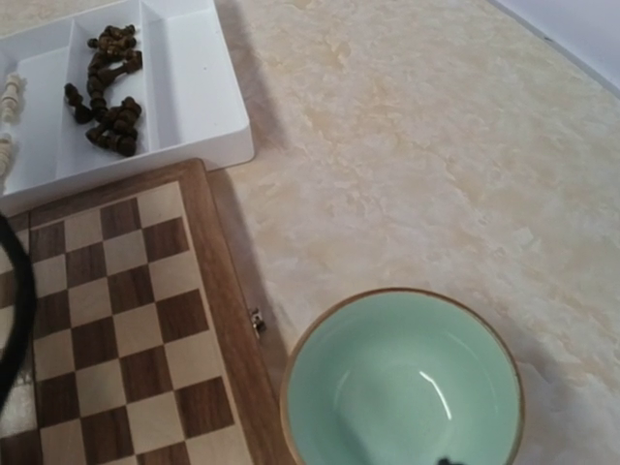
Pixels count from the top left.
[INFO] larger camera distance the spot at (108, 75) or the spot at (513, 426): the spot at (108, 75)
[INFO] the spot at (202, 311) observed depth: 30.5 centimeters
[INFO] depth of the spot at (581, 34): 47.1 centimeters
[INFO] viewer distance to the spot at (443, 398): 25.9 centimeters
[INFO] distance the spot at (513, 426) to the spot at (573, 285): 14.8 centimeters
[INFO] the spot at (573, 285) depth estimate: 32.4 centimeters
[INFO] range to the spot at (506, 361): 23.7 centimeters
